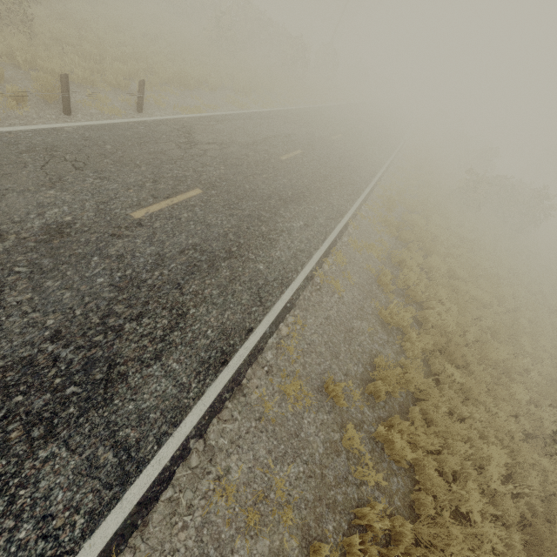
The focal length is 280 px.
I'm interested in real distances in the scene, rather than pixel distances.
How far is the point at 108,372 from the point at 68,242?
101 inches

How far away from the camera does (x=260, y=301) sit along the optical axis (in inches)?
238

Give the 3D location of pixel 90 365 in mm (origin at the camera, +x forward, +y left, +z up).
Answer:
(3857, 2598, -1211)

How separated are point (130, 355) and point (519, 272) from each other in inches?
769

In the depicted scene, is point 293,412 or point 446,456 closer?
point 293,412

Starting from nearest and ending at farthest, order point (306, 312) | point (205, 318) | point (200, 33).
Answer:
point (205, 318) → point (306, 312) → point (200, 33)

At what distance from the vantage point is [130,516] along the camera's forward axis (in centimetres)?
316

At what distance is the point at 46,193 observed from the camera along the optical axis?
541cm

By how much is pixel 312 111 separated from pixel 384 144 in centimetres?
698

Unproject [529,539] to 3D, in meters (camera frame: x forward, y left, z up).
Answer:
(5.12, -4.62, -4.80)

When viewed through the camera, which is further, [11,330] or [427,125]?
[427,125]

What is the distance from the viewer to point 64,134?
22.7ft

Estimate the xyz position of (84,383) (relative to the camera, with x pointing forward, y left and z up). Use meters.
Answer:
(3.70, 2.57, -1.39)

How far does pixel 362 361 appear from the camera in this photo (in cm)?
640

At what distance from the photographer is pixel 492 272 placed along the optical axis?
44.5 feet

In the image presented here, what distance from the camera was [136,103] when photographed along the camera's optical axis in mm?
9844

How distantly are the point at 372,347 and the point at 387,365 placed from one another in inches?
21.5

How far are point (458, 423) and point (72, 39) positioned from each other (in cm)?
1777

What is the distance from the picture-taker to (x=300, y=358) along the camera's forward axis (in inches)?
226

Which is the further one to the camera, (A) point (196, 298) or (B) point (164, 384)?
(A) point (196, 298)

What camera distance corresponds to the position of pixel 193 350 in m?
4.66

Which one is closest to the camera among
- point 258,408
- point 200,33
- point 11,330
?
point 11,330

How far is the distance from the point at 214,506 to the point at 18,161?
729 centimetres
